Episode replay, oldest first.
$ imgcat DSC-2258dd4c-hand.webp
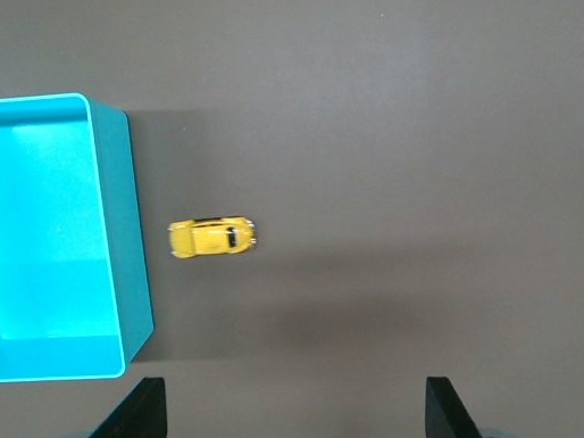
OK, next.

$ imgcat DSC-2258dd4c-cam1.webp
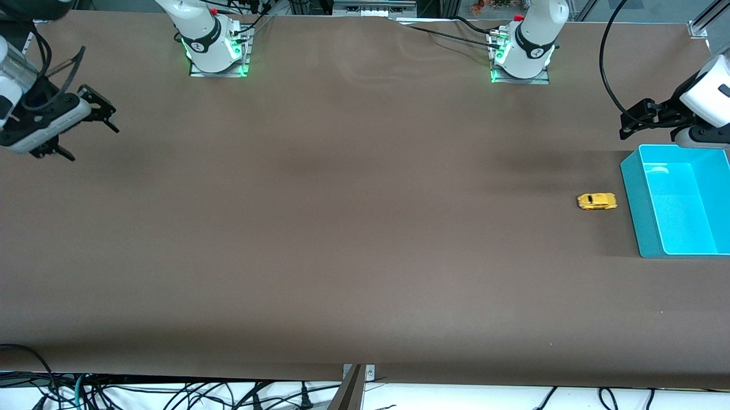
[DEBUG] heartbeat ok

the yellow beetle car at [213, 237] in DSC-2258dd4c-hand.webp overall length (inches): 4
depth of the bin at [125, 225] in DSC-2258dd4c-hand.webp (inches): 21
